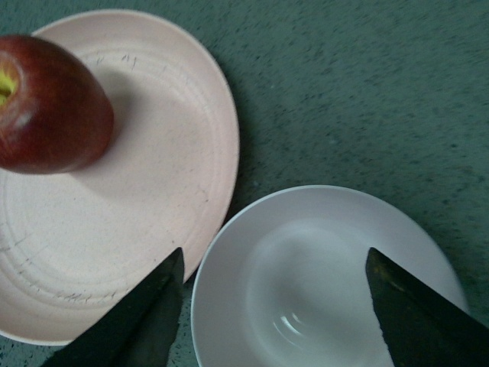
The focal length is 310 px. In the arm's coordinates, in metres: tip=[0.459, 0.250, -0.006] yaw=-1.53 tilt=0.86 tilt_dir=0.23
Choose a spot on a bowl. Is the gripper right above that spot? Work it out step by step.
Bowl: pixel (306, 284)
Spot straight below the gripper: (287, 269)
Offset right in the picture: about 0.011 m
Offset up in the picture: about -0.008 m
Picture right, in the arm's axes = (cos(yaw), sin(yaw)) = (cos(-1.53), sin(-1.53)) = (0.041, -0.999)
Picture up, in the arm's axes = (-sin(yaw), cos(yaw)) = (0.999, 0.041)
Move = offset right * picture right + offset up * picture up = 0.011 * (0.041, -0.999) + (-0.008) * (0.999, 0.041) = (-0.008, -0.011) m
New position = tip + move = (0.459, 0.250) + (-0.008, -0.011) = (0.451, 0.239) m
Length of the move = sqrt((-0.008)^2 + (-0.011)^2) = 0.014 m
Lined up (within 0.02 m)? 0.014 < 0.02, so yes
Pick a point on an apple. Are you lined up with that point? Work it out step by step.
Apple: pixel (50, 107)
Spot straight below the gripper: (287, 269)
Offset right in the picture: about -0.117 m
Offset up in the picture: about 0.079 m
Picture right, in the arm's axes = (cos(yaw), sin(yaw)) = (cos(-1.53), sin(-1.53)) = (0.041, -0.999)
Picture up, in the arm's axes = (-sin(yaw), cos(yaw)) = (0.999, 0.041)
Move = offset right * picture right + offset up * picture up = -0.117 * (0.041, -0.999) + 0.079 * (0.999, 0.041) = (0.074, 0.120) m
New position = tip + move = (0.459, 0.250) + (0.074, 0.120) = (0.533, 0.370) m
Length of the move = sqrt(0.074^2 + 0.120^2) = 0.141 m
Lined up (within 0.02 m)? 0.141 >= 0.02, so no
